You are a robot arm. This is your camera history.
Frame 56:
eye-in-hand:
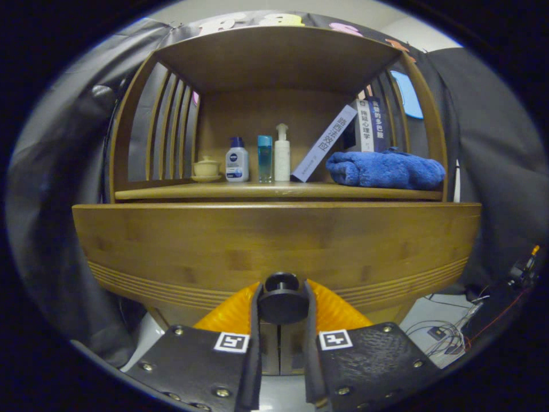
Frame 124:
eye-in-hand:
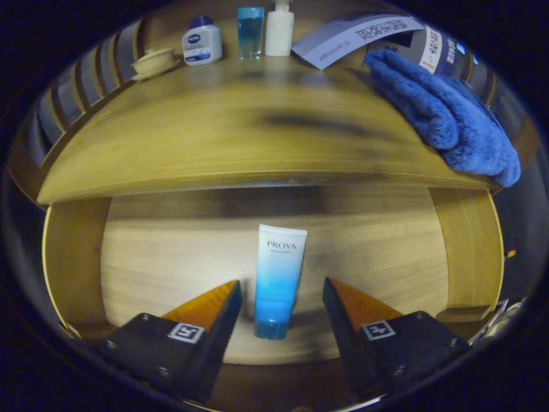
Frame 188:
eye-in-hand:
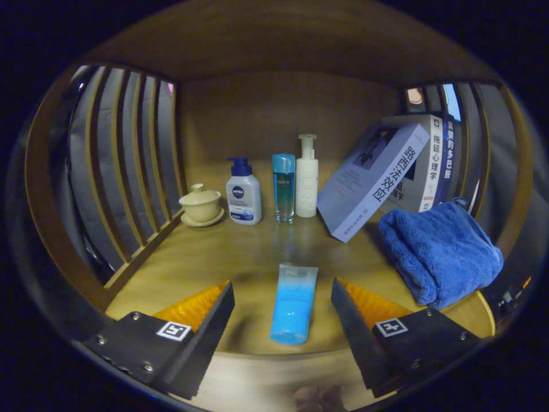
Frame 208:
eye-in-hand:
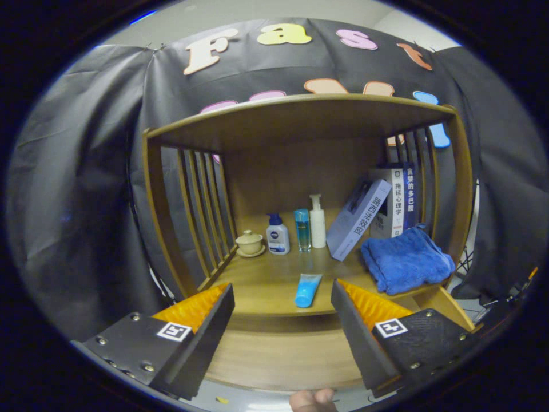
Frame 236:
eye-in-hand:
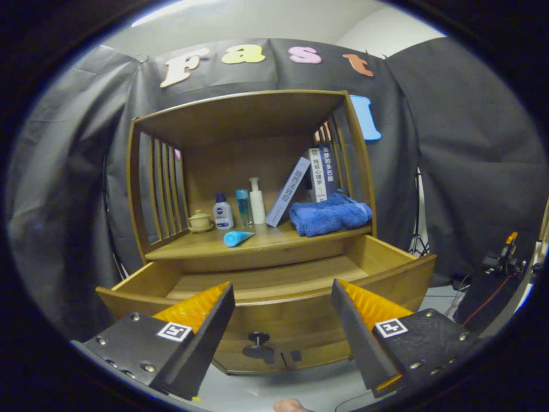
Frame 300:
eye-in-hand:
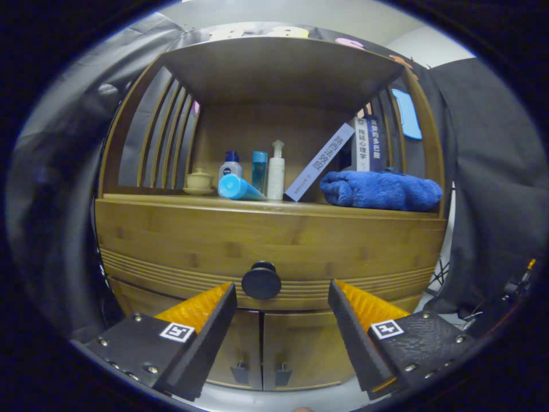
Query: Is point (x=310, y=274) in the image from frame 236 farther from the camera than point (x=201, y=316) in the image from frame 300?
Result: Yes.
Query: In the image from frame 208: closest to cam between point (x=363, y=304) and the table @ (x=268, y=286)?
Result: Point (x=363, y=304).
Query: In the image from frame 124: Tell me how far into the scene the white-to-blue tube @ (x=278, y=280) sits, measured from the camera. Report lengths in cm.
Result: 14.5 centimetres.
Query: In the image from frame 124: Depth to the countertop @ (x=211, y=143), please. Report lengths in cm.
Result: 9.7 centimetres.
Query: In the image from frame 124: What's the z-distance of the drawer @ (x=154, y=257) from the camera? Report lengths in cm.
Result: 17.7 centimetres.
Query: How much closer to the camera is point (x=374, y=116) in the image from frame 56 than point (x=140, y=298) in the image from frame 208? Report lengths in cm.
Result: 13.4 centimetres.
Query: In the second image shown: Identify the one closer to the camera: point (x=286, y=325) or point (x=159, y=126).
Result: Point (x=159, y=126).
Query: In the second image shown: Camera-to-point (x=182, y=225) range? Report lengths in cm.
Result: 19.8 centimetres.
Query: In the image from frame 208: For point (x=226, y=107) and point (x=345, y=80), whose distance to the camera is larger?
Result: Point (x=345, y=80).
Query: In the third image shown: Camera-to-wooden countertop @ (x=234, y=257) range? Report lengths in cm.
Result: 25.6 centimetres.
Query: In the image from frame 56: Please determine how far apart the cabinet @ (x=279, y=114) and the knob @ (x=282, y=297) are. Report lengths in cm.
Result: 58.6 centimetres.
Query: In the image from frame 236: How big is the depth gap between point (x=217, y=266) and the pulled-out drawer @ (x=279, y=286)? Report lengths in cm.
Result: 9.4 centimetres.
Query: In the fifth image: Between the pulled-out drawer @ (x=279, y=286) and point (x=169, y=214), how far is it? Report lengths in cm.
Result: 42.8 centimetres.
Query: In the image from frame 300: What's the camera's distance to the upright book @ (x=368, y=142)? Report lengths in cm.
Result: 38.8 centimetres.
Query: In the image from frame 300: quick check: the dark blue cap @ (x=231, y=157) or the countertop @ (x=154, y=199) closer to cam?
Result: The countertop.
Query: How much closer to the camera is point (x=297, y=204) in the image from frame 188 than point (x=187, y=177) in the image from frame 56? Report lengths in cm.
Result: 12.4 centimetres.
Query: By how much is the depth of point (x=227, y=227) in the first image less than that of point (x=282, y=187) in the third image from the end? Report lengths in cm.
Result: 45.5 centimetres.
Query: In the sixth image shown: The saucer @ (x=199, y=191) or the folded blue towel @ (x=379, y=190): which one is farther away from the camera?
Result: The saucer.
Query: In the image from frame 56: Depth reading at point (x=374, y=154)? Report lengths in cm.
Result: 23.5 centimetres.
